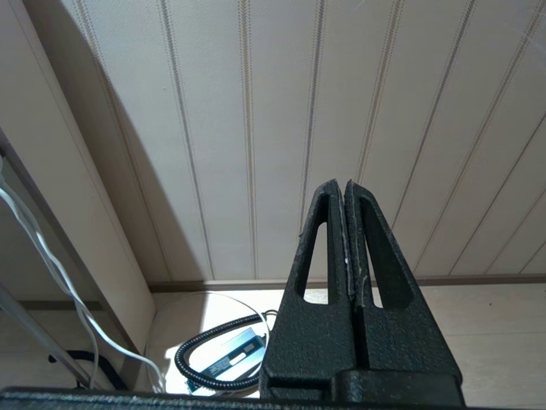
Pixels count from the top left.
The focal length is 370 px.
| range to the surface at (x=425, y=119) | 76cm. |
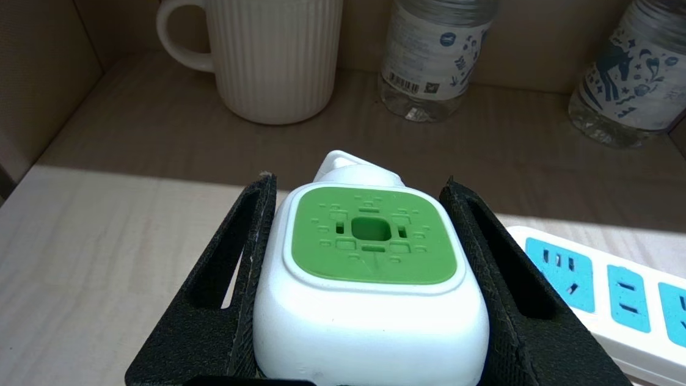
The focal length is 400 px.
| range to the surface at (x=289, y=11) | 23cm. |
